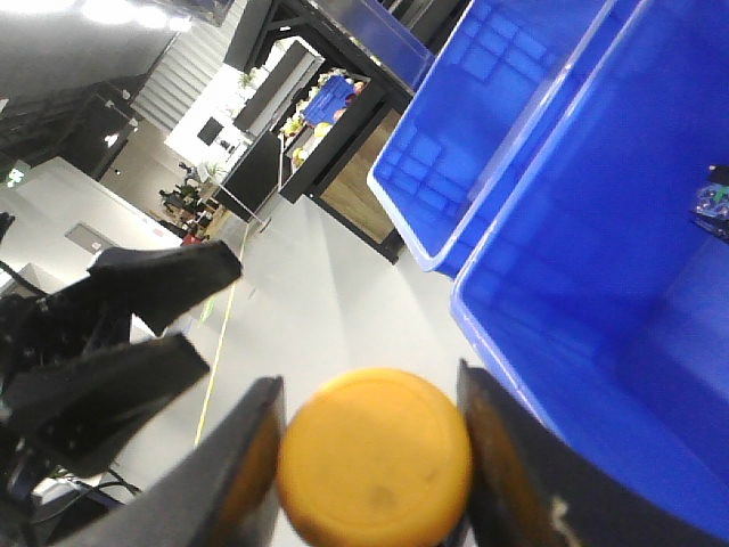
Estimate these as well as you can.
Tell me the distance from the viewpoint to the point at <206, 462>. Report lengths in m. 0.081 m
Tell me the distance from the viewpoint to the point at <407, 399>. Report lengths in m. 0.110 m
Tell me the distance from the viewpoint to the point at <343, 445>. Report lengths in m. 0.105 m
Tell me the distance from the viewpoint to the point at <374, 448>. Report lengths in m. 0.105 m
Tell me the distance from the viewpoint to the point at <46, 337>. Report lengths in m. 0.262 m
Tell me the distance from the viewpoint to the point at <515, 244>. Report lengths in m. 0.434 m
